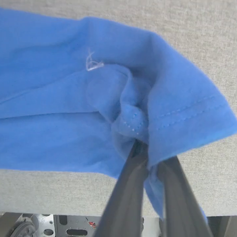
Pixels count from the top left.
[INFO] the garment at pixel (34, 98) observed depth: 14 cm
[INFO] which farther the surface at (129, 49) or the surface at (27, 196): The surface at (27, 196)
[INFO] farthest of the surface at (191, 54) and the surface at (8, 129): The surface at (8, 129)
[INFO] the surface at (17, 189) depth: 19 cm
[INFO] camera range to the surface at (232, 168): 16 cm
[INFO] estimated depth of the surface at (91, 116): 15 cm
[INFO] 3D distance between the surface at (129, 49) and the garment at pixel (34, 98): 9 cm
